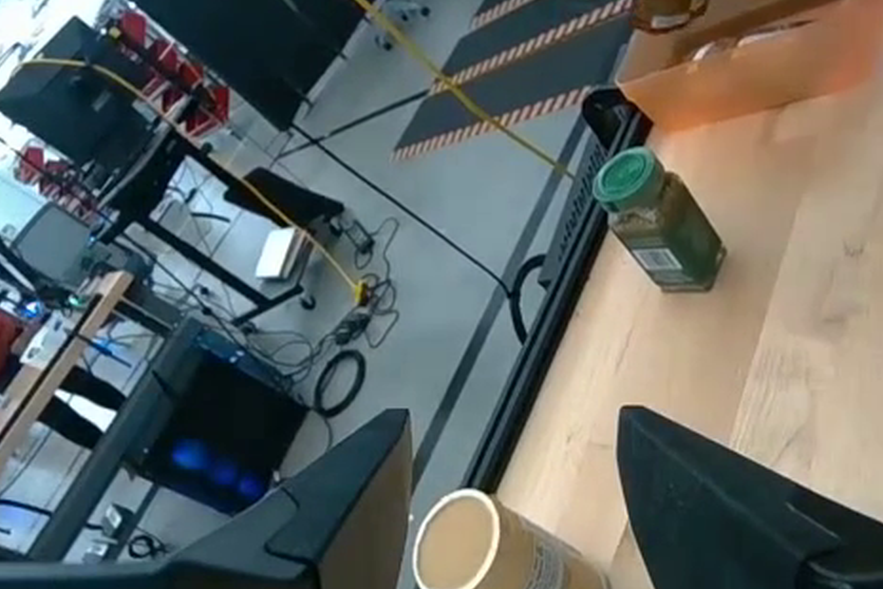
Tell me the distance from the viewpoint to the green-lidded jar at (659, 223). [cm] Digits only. 39.7
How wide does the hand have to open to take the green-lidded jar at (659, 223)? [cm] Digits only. 5.3
